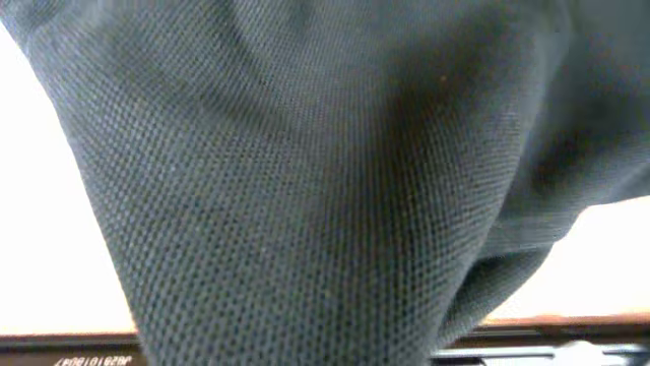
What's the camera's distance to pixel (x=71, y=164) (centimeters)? 15.8 cm
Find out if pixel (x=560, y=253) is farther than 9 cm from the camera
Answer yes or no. yes
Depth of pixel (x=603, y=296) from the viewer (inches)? 9.4 in
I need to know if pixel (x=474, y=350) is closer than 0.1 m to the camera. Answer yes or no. no
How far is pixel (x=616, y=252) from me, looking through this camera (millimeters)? 216 mm
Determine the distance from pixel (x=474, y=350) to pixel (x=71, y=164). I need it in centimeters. 29.1 cm
